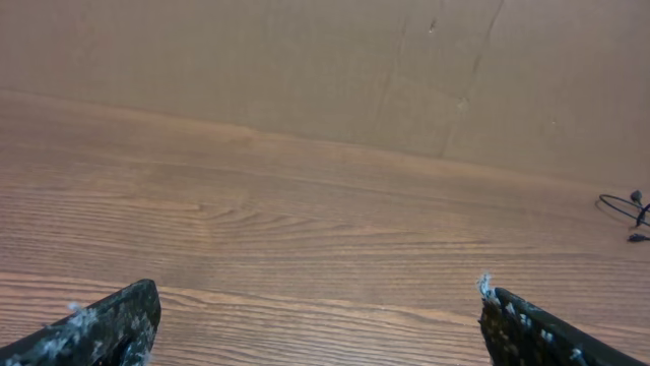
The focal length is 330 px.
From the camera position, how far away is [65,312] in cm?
24.9

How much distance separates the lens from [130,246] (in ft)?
1.036

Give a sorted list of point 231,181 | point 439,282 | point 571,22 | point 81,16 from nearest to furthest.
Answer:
1. point 439,282
2. point 231,181
3. point 81,16
4. point 571,22

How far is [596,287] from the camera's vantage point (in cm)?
39.8

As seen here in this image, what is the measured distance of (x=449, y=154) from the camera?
0.660 m

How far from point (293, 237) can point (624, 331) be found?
1.190 ft

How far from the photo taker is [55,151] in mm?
427

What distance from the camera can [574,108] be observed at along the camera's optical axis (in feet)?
2.052

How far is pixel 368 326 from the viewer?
0.950ft

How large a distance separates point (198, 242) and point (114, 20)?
1.361 feet

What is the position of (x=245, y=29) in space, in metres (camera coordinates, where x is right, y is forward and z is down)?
(-0.130, 0.531, -0.248)

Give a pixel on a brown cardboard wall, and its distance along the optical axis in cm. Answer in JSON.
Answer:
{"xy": [304, 61], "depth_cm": 56.0}

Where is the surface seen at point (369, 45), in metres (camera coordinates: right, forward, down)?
(0.072, 0.552, -0.232)

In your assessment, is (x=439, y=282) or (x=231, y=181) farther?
(x=231, y=181)

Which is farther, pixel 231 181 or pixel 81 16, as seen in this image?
pixel 81 16

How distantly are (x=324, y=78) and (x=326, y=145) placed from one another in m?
0.117

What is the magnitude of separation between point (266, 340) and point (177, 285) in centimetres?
9.5

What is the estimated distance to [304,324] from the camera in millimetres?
280
